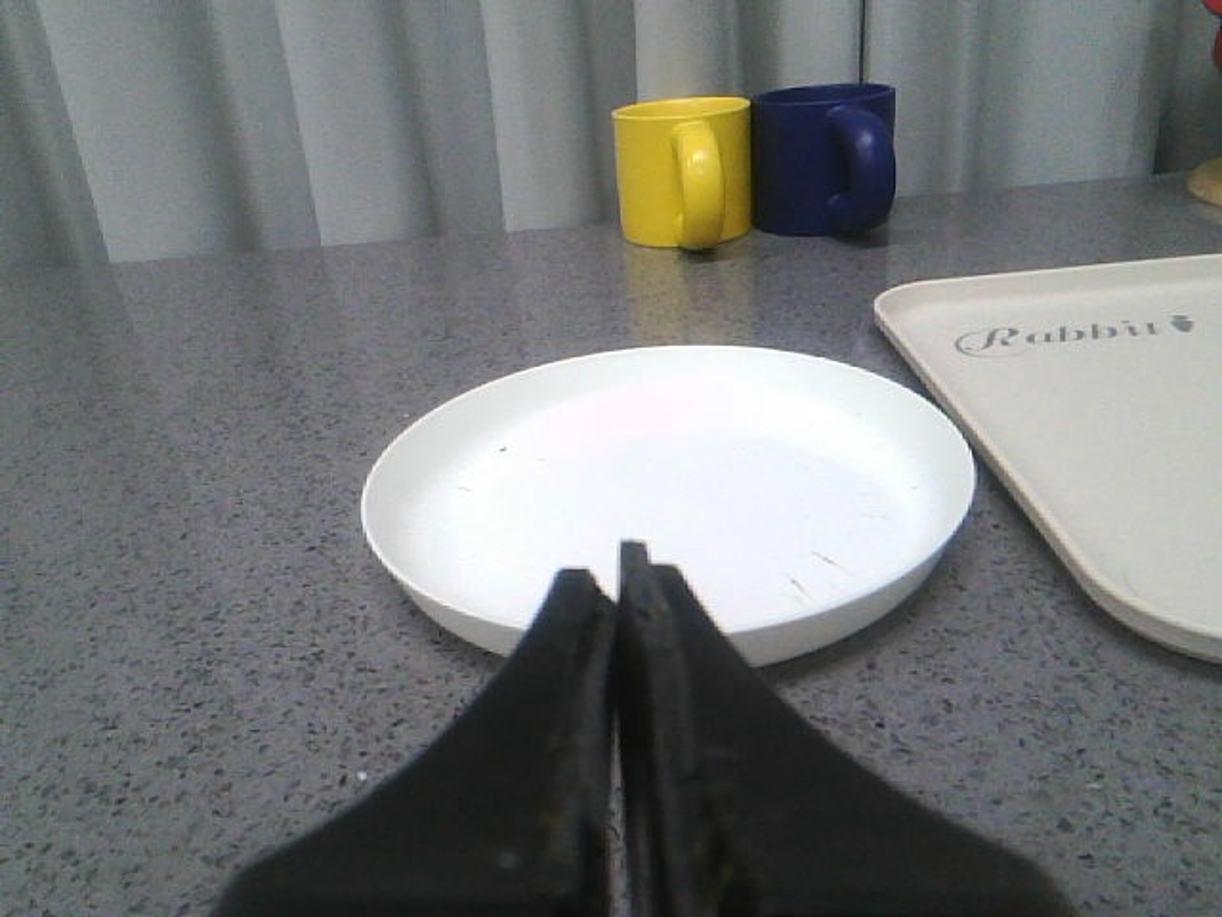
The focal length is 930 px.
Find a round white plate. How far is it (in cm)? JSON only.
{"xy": [671, 490], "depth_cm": 31.1}
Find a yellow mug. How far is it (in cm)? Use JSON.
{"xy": [682, 174], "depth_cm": 54.7}
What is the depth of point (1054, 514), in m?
0.274
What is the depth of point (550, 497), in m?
0.314
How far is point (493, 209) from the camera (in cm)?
68.1
